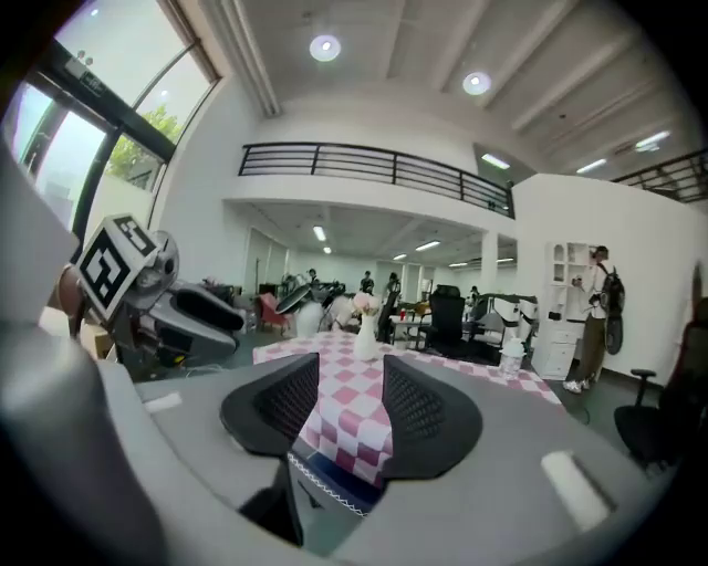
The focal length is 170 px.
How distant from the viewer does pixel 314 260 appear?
6.135m

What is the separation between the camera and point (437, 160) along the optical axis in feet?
9.594

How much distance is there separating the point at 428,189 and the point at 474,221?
42.52 inches

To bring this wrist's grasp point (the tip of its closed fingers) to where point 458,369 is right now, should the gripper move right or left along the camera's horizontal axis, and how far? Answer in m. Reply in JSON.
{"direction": "right", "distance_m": 0.475}

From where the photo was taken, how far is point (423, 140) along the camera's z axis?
2.927m

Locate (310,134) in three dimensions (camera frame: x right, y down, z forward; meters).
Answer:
(-0.889, -3.063, 2.866)

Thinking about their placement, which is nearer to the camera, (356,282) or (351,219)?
(351,219)

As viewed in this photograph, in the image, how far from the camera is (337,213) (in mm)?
3733

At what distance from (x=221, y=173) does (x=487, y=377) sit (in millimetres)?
4140

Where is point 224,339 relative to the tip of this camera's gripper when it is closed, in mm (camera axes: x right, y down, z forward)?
(-124, 11, 34)

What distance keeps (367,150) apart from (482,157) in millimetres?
3242

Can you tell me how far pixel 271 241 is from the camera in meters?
5.094

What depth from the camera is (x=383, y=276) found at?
610.9 cm

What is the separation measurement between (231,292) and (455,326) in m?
3.342

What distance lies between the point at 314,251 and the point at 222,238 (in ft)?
11.676

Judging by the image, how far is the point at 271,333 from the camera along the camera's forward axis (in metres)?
3.196

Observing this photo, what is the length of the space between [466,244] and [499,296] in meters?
2.682

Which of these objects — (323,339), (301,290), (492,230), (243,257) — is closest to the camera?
(323,339)

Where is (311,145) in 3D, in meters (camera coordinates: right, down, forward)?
(-0.814, -2.656, 2.792)

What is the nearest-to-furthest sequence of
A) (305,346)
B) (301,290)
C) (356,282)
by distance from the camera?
1. (305,346)
2. (301,290)
3. (356,282)

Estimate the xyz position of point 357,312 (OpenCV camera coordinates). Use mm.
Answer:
(26, 154, 726)

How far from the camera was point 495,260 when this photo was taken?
2756mm

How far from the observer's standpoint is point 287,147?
9.092ft

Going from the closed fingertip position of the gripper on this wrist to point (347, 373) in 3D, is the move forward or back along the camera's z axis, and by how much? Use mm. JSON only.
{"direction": "forward", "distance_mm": 481}

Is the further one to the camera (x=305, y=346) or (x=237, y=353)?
(x=237, y=353)

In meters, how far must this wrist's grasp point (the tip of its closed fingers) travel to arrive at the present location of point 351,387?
0.501
